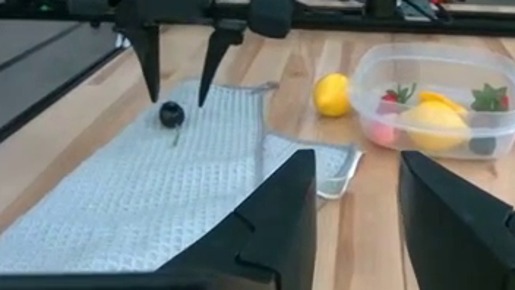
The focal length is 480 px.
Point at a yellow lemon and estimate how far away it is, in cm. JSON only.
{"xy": [331, 90], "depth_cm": 47.0}
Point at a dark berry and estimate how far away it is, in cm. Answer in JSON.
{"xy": [171, 112], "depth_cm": 45.0}
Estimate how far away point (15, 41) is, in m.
3.218
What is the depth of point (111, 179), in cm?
37.0
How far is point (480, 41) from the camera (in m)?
0.708
